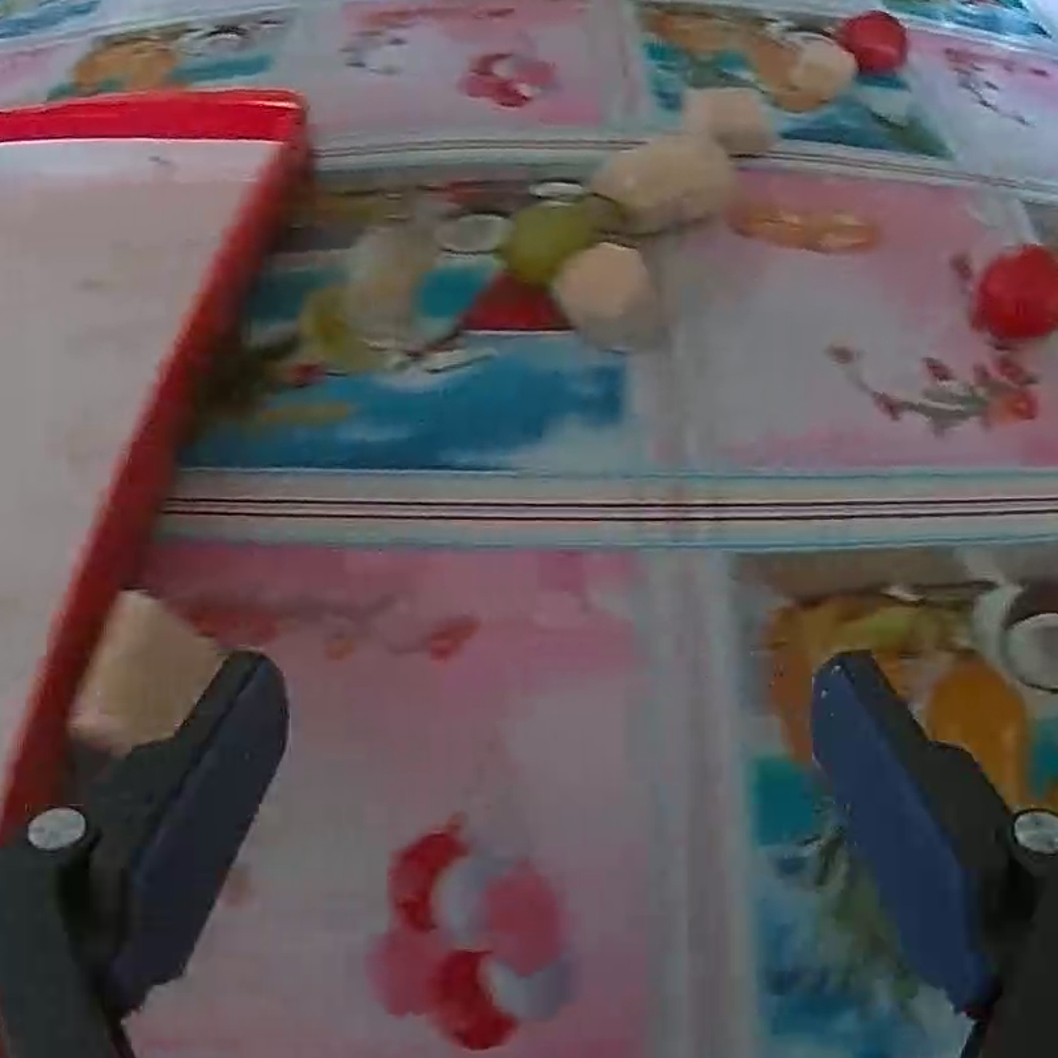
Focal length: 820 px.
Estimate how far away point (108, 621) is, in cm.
15.1
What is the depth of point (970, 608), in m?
0.179
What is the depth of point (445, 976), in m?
0.133
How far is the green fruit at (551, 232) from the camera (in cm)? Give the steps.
True size: about 3.2 cm
Endpoints: (506, 270), (593, 198)
Apparent size = sqrt((593 - 506)^2 + (270 - 198)^2) = 113 px
Distance = focal length * true size / apparent size = 820 * 3.2 / 113 = 23.2 cm
